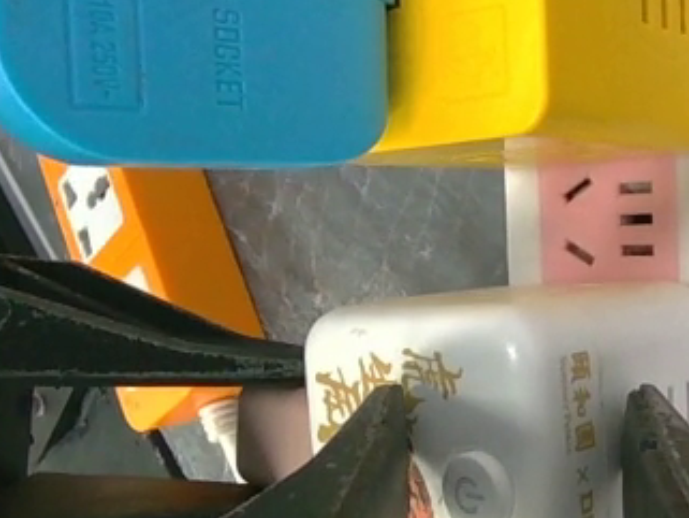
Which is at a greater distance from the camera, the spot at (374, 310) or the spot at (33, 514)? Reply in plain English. The spot at (33, 514) is the farther one.
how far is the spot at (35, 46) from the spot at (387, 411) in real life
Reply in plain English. Somewhere around 63 mm.
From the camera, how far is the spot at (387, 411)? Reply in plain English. I'd say 131 mm.
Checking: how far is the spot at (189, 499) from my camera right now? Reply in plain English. Estimated at 207 mm.
